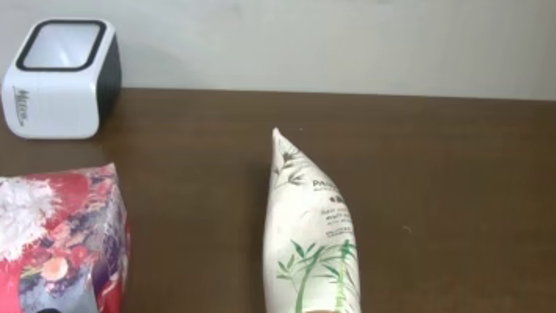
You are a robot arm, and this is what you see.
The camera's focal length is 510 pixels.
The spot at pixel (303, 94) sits 62 cm from the camera.
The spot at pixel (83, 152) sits 50 cm from the camera.
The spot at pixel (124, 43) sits 62 cm from the camera.
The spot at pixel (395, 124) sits 56 cm from the camera.
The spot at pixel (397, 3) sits 57 cm from the camera.
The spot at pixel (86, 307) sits 27 cm from the camera.
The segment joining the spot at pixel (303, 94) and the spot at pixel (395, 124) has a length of 13 cm.
